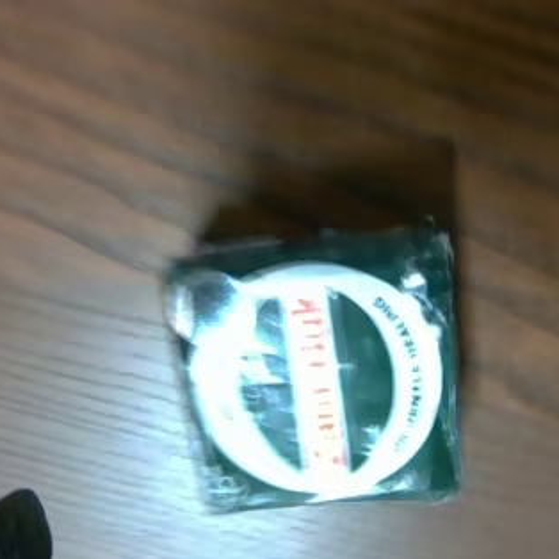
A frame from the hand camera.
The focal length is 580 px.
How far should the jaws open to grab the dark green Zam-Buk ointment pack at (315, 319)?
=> It's about 6.0 cm across.
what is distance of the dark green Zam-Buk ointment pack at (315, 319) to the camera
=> Close to 12.5 cm.
